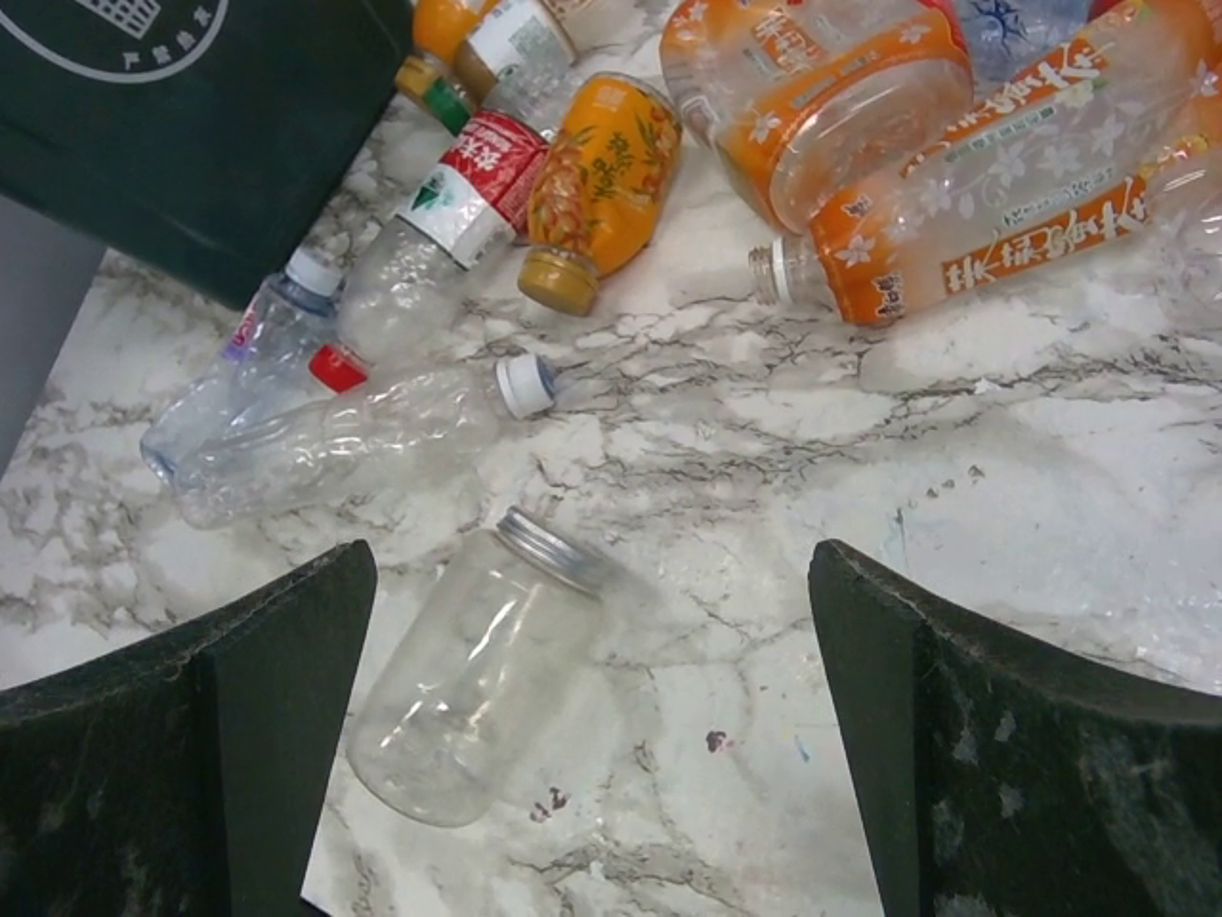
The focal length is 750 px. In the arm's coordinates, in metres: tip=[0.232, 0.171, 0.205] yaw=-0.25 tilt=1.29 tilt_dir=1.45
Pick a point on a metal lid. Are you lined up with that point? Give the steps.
Metal lid: at (566, 558)
Where the gripper would land if lowered straight down: (798, 670)
Offset right in the image ~ -0.079 m
Offset up in the image ~ 0.044 m
Image right, in the arm's axes = (cos(yaw), sin(yaw)) = (cos(-0.25), sin(-0.25)) = (0.969, -0.247)
Image up, in the arm's axes = (-sin(yaw), cos(yaw)) = (0.247, 0.969)
Move = offset right * image right + offset up * image up = -0.079 * (0.969, -0.247) + 0.044 * (0.247, 0.969) = (-0.066, 0.062) m
Goal = tip + move = (0.232, 0.171) + (-0.066, 0.062) = (0.166, 0.233) m
Length of the move = sqrt((-0.066)**2 + 0.062**2) = 0.091 m
Lined up (within 0.02 m)? 0.091 >= 0.02, so no
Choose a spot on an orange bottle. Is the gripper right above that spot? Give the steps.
Orange bottle: at (613, 161)
Where the gripper would land if lowered straight down: (798, 670)
Offset right in the image ~ -0.054 m
Offset up in the image ~ 0.242 m
Image right, in the arm's axes = (cos(yaw), sin(yaw)) = (cos(-0.25), sin(-0.25)) = (0.969, -0.247)
Image up, in the arm's axes = (-sin(yaw), cos(yaw)) = (0.247, 0.969)
Move = offset right * image right + offset up * image up = -0.054 * (0.969, -0.247) + 0.242 * (0.247, 0.969) = (0.007, 0.248) m
Goal = tip + move = (0.232, 0.171) + (0.007, 0.248) = (0.239, 0.419) m
Length of the move = sqrt(0.007**2 + 0.248**2) = 0.248 m
Lined up (within 0.02 m)? 0.248 >= 0.02, so no
